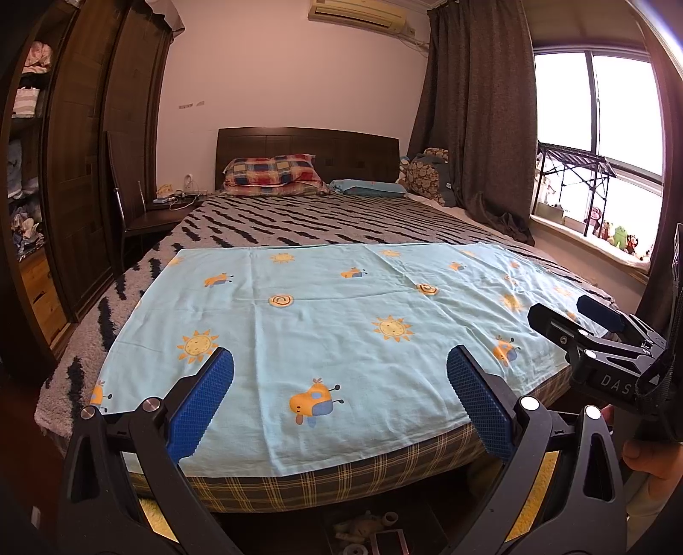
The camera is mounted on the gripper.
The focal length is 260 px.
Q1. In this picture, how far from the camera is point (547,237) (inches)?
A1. Depth: 43.9 inches.

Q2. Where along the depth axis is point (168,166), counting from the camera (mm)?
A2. Close to 1609 millimetres.

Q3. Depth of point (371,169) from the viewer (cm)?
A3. It's roughly 204.4 centimetres from the lens.

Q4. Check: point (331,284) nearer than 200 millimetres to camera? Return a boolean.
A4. false

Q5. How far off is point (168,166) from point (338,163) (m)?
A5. It comes to 1.377 metres.

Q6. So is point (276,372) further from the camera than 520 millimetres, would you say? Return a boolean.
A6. false

